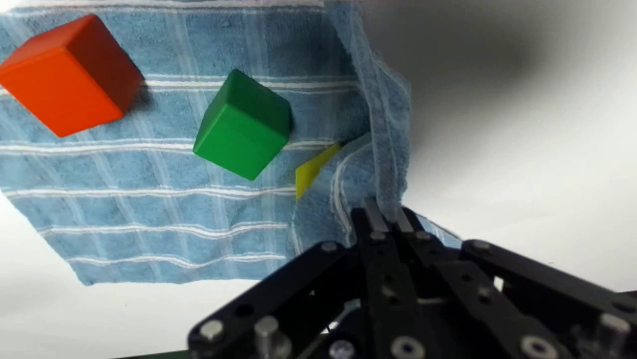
larger camera distance the cloth at [150, 212] or the green cube at [244, 125] ... the cloth
the spot at [459, 119] range from camera ... 0.29 m
estimated depth of the red cube at [75, 80] ... 0.20 m
point-to-point distance the green cube at [244, 125]–the cloth at [150, 212] ... 0.19 m
larger camera distance the spot at [280, 48] or the spot at [51, 81] ... the spot at [280, 48]
estimated depth of the spot at [540, 103] ... 0.28 m
estimated depth of the spot at [230, 208] ... 0.35 m
farther object (the spot at [248, 219] | the spot at [149, 279]) ... the spot at [149, 279]
